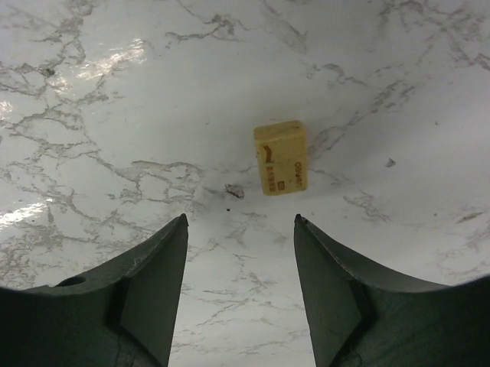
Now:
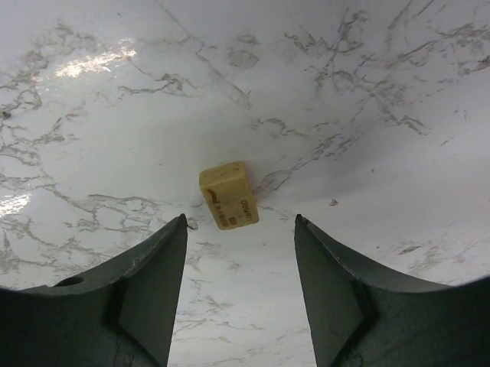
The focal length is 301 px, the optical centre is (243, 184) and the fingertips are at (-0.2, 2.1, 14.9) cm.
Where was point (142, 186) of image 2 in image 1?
[187, 149]
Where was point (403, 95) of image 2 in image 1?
[479, 27]
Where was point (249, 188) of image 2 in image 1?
[305, 148]
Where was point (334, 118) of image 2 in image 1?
[397, 61]
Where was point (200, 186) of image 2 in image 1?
[255, 142]
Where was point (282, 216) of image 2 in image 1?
[333, 180]
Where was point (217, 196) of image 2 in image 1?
[272, 154]
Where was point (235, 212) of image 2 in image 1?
[286, 175]
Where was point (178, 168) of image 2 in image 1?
[226, 127]
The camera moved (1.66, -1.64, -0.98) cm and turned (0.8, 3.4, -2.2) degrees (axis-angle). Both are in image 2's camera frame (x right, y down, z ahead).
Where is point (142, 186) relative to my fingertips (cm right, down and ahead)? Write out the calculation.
In image 1: (187, 149)
Lens distortion: small
With the camera's turn undone = (187, 149) rotated by (-0.8, -3.4, 2.2) degrees = (170, 150)
Parallax in y = 150 - 186 = -36 px
Pixels from centre = 150 - 184 = -34 px
Depth = (focal length · move down - pixels from centre · move ahead) / parallax = (301 · (-1.64) - (-34) · (-0.98)) / (-36) = (-493.64 - 33.32) / (-36) = -526.96 / (-36) = 14.6 cm
Right of the camera = (x - centre x) · depth / focal length = (142 - 243) · 14.6 / 301 = -4.9 cm
Down from the camera = (y - centre y) · depth / focal length = (186 - 184) · 14.6 / 301 = 0.1 cm
From the fingertips = (right, down, depth) - fingertips = (-4.9, 0.1, 14.6) - (-0.2, 2.1, 14.9) = (-4.7, -2.0, -0.3) cm
Would closing now pinch that exact spot? maybe
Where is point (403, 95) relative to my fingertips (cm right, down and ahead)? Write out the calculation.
In image 1: (479, 27)
Lens distortion: small
With the camera's turn undone = (479, 27) rotated by (-0.8, -3.4, 2.2) degrees = (455, 47)
Parallax in x = 455 - 403 = 52 px
Pixels from centre = 455 - 243 = 212 px
Depth = (focal length · move right - pixels from centre · move ahead) / parallax = (301 · 1.66 - 212 · (-0.98)) / 52 = (499.66 - (-207.76)) / 52 = 707.42 / 52 = 13.6 cm
Right of the camera = (x - centre x) · depth / focal length = (403 - 243) · 13.6 / 301 = 7.2 cm
Down from the camera = (y - centre y) · depth / focal length = (95 - 184) · 13.6 / 301 = -4.0 cm
From the fingertips = (right, down, depth) - fingertips = (7.2, -4.0, 13.6) - (-0.2, 2.1, 14.9) = (7.4, -6.1, -1.3) cm
Would closing now pinch that exact spot? no
